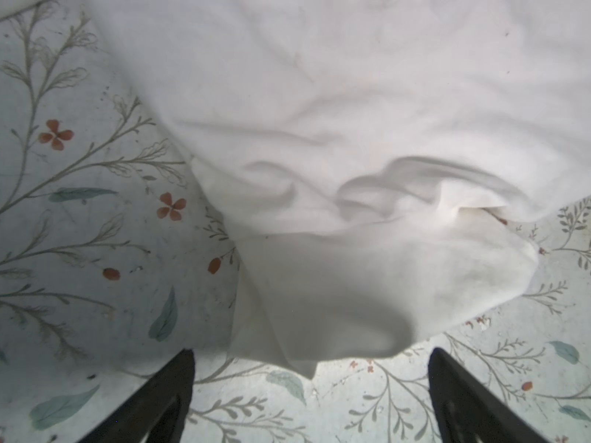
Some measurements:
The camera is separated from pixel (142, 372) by 0.130m.
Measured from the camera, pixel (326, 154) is 0.139m away.
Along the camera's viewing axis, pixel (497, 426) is 0.058m out.
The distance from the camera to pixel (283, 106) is 0.137m.
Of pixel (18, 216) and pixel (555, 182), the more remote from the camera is pixel (555, 182).
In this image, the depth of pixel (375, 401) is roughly 0.141m.
